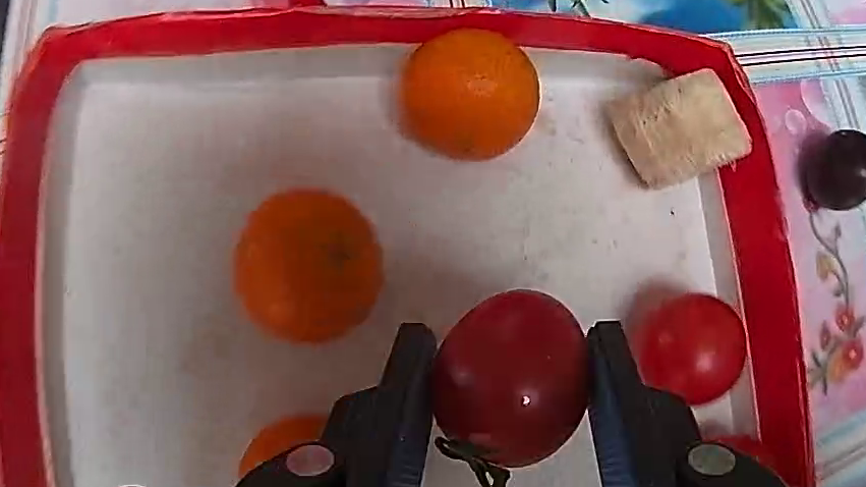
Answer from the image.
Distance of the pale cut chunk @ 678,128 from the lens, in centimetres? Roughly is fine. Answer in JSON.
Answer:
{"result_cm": 16}
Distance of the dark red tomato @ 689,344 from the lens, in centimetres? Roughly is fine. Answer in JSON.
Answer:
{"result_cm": 15}
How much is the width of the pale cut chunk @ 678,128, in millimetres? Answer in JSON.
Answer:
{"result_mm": 34}
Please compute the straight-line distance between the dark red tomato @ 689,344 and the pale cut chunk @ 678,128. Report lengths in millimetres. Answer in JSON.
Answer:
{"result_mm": 57}
